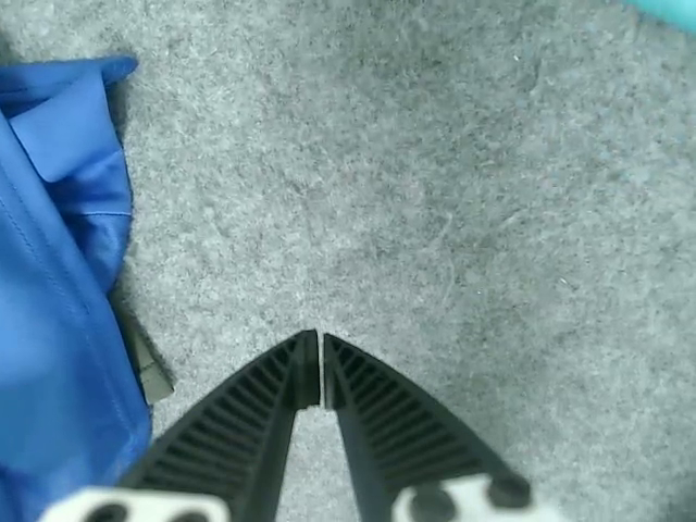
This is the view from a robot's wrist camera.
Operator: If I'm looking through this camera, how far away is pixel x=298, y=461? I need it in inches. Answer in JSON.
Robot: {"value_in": 10.2}
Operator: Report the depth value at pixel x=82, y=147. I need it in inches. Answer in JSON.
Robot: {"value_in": 8.3}
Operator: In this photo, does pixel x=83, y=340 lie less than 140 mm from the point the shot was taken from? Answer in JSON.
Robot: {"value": false}
